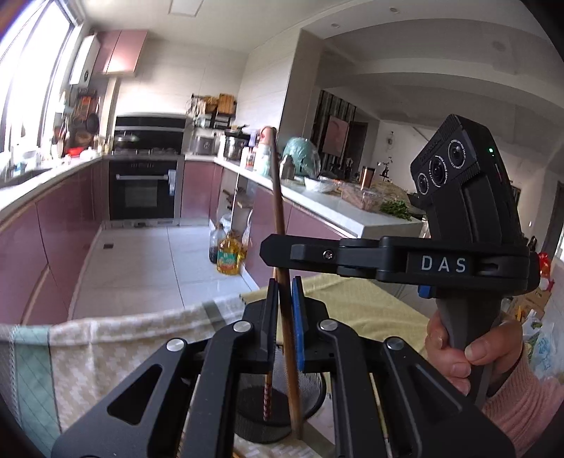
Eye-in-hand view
> Need the closer of the brown chopstick @ [286, 311] and the spot at pixel [332, 91] to the camera.
The brown chopstick @ [286, 311]
> Say which is more distant from the camera: the spot at pixel [150, 161] or the spot at pixel [337, 195].
The spot at pixel [150, 161]
> How far is the spot at pixel [149, 154] from where the picture was taken? No need to be exact.
1.7 meters
